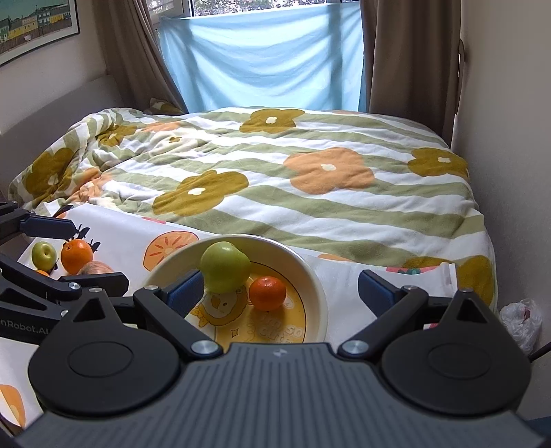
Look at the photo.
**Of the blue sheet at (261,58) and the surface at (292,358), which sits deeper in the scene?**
the blue sheet at (261,58)

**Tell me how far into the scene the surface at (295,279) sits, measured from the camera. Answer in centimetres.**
26.6 cm or so.

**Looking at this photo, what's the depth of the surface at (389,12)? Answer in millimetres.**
Its depth is about 835 mm.

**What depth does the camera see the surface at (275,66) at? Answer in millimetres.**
The surface at (275,66) sits about 1345 mm away.

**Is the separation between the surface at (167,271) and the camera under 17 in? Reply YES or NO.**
YES

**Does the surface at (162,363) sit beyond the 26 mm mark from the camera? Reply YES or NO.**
YES

